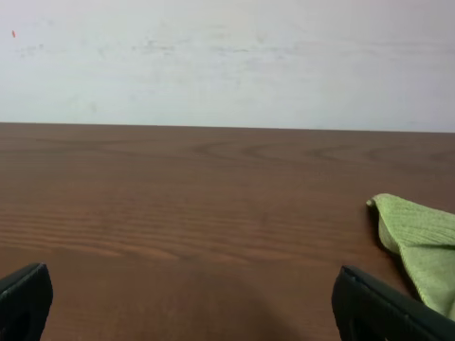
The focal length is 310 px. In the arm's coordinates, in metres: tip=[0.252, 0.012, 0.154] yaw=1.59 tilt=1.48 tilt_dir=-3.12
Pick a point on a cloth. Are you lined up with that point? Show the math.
Cloth: pixel (439, 240)
Going straight down, the gripper lands: below the picture
Error right in the picture ≈ 0.277 m
Error up in the picture ≈ 0.188 m
Picture right, in the arm's axes = (cos(yaw), sin(yaw)) = (cos(1.59), sin(1.59)) = (-0.019, 1.000)
Picture up, in the arm's axes = (-sin(yaw), cos(yaw)) = (-1.000, -0.019)
Move = error right × picture right + error up × picture up = 0.277 × (-0.019, 1.000) + 0.188 × (-1.000, -0.019) = (-0.193, 0.273) m
Target = tip + move = (0.252, 0.012) + (-0.193, 0.273) = (0.059, 0.285) m
Length of the move = √((-0.193)² + 0.273²) = 0.334 m
Lined up (within 0.02 m)? 0.334 ≥ 0.02, so no
